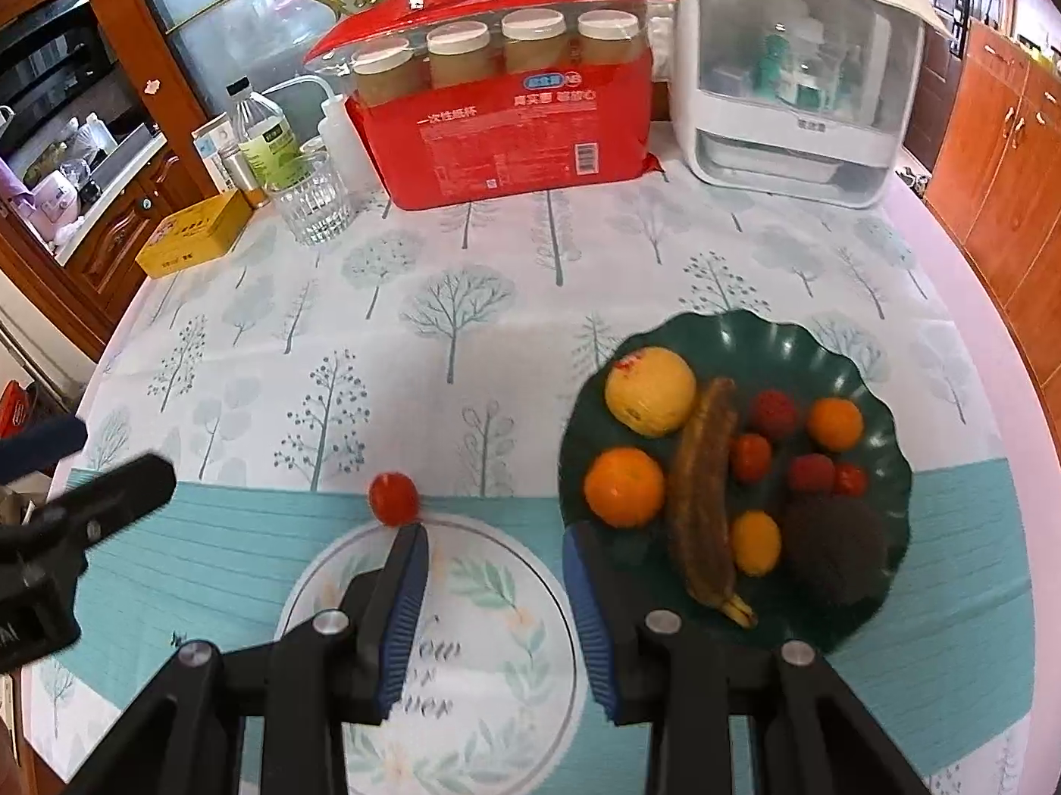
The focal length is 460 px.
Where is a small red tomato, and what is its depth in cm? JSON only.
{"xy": [393, 499], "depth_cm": 27.6}
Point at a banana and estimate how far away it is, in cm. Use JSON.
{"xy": [696, 515], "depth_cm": 22.4}
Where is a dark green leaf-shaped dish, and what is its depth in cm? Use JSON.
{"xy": [739, 345], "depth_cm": 29.3}
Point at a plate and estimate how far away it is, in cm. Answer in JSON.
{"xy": [486, 714], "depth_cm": 22.6}
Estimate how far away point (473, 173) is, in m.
0.419
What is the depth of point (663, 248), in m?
0.376
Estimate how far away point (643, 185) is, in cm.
42.8
